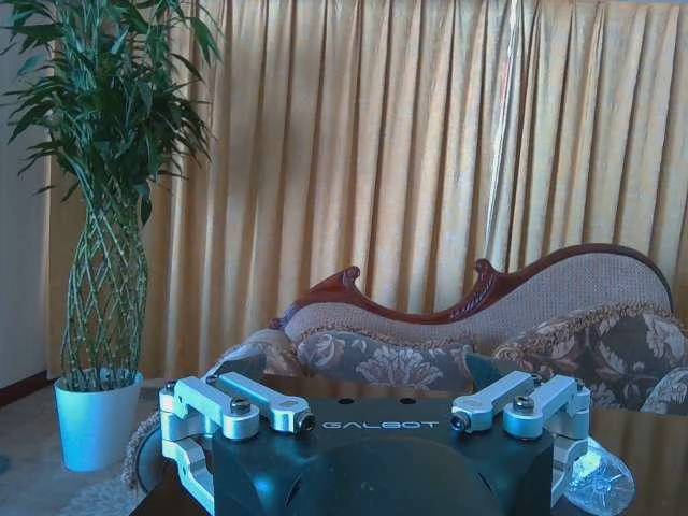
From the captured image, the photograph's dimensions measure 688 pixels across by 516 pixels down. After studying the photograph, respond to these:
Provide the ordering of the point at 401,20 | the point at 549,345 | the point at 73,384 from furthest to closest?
1. the point at 401,20
2. the point at 73,384
3. the point at 549,345

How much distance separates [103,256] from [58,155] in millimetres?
453

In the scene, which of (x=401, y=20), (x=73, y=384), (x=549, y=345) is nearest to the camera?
(x=549, y=345)

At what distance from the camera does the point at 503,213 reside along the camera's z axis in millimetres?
2317

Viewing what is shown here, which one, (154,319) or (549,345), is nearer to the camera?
(549,345)

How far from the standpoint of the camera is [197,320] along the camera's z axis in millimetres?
2475

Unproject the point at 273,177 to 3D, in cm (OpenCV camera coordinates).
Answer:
(-40.7, -48.4, 239.5)

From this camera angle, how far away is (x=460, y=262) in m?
2.33

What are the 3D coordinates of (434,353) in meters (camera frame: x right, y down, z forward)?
(0.339, 0.341, 1.609)

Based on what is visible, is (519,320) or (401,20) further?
(401,20)

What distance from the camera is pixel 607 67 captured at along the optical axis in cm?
227.5

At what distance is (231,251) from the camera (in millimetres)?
2437

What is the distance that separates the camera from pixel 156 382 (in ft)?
7.90

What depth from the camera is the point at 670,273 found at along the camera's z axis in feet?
7.58

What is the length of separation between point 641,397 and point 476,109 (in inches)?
61.94

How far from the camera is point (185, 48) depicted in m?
2.35

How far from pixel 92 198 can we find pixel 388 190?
142.2 centimetres

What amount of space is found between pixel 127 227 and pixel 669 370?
84.38 inches

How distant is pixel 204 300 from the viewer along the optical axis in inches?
95.74

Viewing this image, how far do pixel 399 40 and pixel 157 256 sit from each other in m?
1.82

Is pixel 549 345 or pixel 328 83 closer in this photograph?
pixel 549 345

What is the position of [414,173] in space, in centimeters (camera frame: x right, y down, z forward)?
(38.0, -49.6, 233.8)

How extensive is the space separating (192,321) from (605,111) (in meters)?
2.60
